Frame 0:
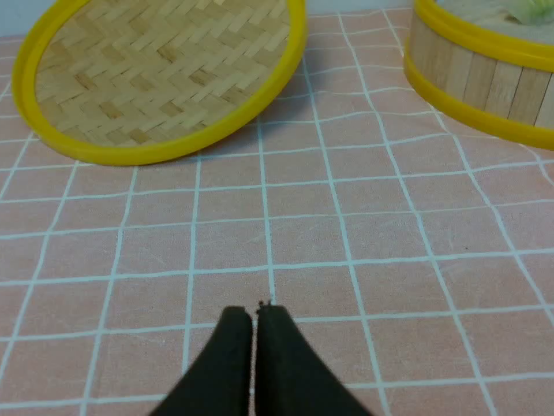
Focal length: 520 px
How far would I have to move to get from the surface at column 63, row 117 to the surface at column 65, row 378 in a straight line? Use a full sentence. Going straight from the surface at column 63, row 117 to the surface at column 65, row 378 covers 23.5 cm.
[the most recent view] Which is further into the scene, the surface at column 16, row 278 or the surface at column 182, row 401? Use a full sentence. When the surface at column 16, row 278 and the surface at column 182, row 401 are compared by camera distance, the farther is the surface at column 16, row 278.
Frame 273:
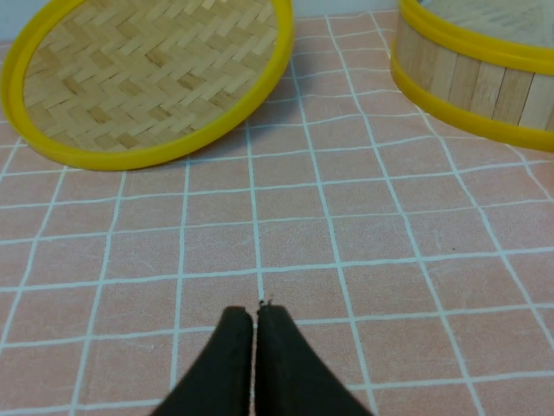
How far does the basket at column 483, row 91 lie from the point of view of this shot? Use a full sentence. In camera coordinates, the basket at column 483, row 91 has a depth of 39.1 cm.
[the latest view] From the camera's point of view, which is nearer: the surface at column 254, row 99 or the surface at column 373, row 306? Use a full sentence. Looking at the surface at column 254, row 99 and the surface at column 373, row 306, the camera sits closer to the surface at column 373, row 306.
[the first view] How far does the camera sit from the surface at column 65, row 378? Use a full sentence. The distance between the lens and the surface at column 65, row 378 is 25.2 cm.
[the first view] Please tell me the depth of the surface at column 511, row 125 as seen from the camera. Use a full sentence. In camera coordinates, the surface at column 511, row 125 has a depth of 39.4 cm.
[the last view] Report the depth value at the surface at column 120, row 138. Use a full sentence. Along the camera's viewing axis, the surface at column 120, row 138 is 39.6 cm out.
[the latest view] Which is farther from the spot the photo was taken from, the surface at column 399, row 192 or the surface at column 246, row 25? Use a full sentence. Depth comparison of the surface at column 399, row 192 and the surface at column 246, row 25: the farther is the surface at column 246, row 25.
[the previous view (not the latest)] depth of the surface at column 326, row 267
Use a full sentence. The distance from the camera to the surface at column 326, row 267 is 30.8 cm.
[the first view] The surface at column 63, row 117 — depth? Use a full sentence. The picture puts the surface at column 63, row 117 at a depth of 41.3 cm.
